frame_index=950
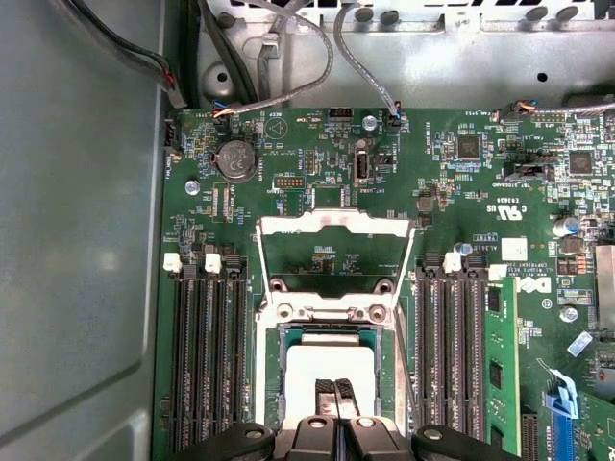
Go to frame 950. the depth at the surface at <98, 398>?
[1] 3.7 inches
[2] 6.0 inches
2
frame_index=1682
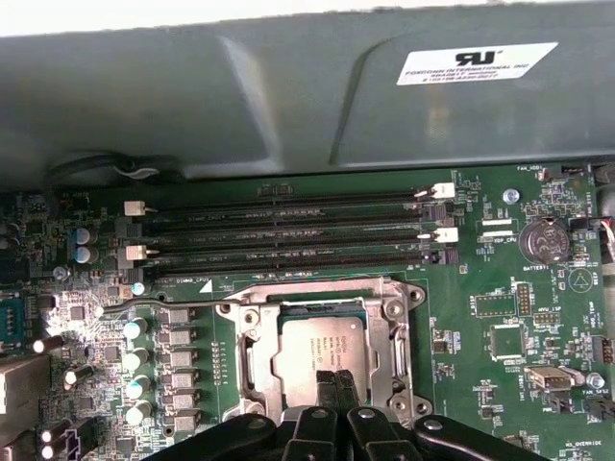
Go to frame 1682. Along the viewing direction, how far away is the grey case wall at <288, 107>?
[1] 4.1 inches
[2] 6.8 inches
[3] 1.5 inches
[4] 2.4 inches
1
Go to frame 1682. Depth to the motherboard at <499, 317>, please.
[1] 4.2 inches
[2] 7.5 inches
2
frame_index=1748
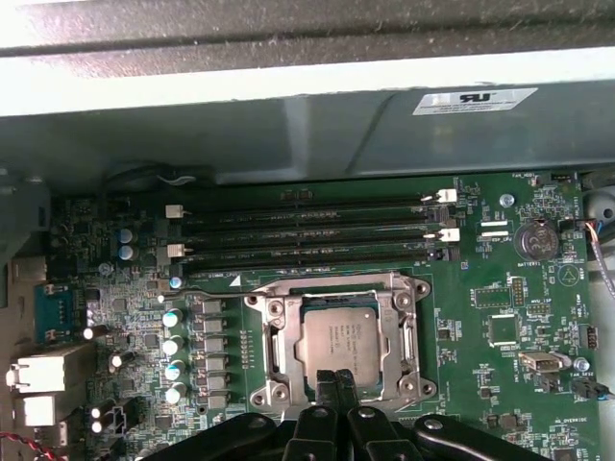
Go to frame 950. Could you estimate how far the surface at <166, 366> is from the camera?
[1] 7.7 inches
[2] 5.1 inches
1
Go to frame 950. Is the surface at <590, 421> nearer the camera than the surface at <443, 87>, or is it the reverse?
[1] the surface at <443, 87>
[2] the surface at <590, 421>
2
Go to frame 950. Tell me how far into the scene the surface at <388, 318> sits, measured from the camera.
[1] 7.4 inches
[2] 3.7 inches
1
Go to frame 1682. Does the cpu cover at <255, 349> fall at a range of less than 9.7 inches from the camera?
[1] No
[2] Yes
2
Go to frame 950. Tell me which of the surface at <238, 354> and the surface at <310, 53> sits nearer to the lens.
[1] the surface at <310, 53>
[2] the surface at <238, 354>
2
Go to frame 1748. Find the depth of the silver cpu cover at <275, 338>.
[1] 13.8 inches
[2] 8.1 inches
2
